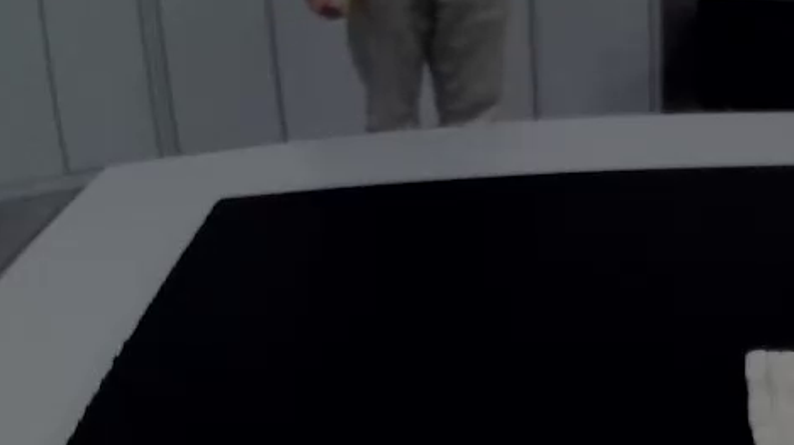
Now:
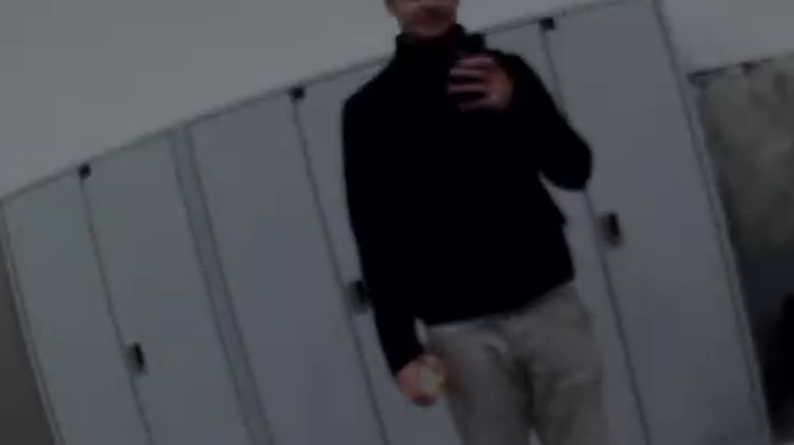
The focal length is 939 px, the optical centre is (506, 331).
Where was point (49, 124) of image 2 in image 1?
out of view
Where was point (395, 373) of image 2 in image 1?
out of view
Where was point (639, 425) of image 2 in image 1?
[530, 82]
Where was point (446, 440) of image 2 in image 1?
[335, 67]
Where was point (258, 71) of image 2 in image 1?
out of view
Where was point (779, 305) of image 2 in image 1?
[694, 1]
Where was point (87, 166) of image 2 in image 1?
out of view
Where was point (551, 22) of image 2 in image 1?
out of view
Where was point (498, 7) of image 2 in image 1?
out of view
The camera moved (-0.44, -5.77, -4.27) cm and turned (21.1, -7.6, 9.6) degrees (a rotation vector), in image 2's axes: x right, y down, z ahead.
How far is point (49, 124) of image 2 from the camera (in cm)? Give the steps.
Match in image 1: out of view, so can't triangulate
Estimated depth ≈ 353.4 cm
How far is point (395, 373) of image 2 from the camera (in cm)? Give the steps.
Match in image 1: out of view, so can't triangulate
Estimated depth ≈ 200.3 cm
